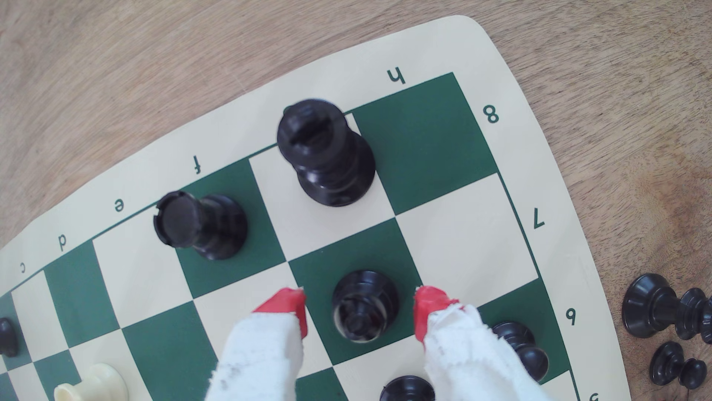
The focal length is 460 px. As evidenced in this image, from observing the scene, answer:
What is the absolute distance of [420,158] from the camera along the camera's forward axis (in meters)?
0.145

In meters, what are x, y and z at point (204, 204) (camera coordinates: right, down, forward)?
(-0.050, -0.002, 0.128)

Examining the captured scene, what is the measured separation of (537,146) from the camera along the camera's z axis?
0.144m

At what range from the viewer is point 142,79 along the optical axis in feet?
0.497

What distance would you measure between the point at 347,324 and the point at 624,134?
12.1cm

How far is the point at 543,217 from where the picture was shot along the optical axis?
143mm

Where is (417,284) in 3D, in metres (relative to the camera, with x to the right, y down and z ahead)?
(0.014, 0.023, 0.142)

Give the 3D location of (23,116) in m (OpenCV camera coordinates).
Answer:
(-0.175, -0.047, 0.153)

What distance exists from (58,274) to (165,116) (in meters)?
0.084

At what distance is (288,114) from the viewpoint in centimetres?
9.2

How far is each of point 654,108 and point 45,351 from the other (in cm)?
28.3

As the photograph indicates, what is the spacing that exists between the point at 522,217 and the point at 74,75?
0.195 metres

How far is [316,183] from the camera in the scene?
0.123 metres

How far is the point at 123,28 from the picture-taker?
0.154 metres

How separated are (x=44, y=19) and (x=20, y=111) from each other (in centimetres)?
5.6

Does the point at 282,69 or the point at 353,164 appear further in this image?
the point at 282,69

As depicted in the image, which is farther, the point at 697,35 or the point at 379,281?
the point at 697,35

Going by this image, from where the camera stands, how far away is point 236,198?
0.145m

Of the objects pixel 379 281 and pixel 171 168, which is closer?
pixel 379 281

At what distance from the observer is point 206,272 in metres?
0.143

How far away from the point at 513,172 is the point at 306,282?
7.6 cm
